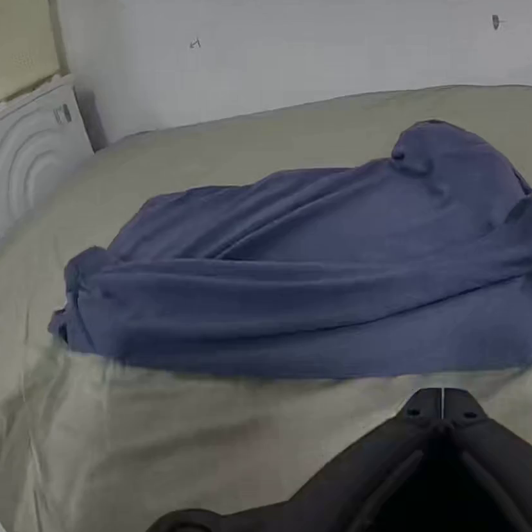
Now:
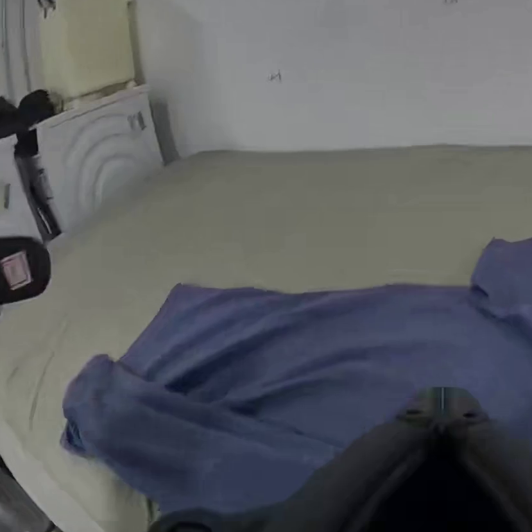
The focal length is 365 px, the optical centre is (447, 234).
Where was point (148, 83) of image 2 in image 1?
[72, 73]
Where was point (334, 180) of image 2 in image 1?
[249, 141]
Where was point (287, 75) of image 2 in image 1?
[205, 41]
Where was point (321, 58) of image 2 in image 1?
[238, 18]
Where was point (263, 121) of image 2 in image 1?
[186, 94]
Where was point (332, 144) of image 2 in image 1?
[257, 107]
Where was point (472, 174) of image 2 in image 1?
[397, 117]
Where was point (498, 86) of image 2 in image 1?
[427, 25]
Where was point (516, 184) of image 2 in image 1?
hidden
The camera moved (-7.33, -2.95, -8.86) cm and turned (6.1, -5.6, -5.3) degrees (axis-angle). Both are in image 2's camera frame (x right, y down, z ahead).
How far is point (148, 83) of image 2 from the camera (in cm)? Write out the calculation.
In image 1: (72, 73)
Lens distortion: too large to triangulate
Estimated depth: about 120.4 cm
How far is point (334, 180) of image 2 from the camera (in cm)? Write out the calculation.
In image 1: (249, 141)
Lens distortion: too large to triangulate
Estimated depth: about 86.6 cm
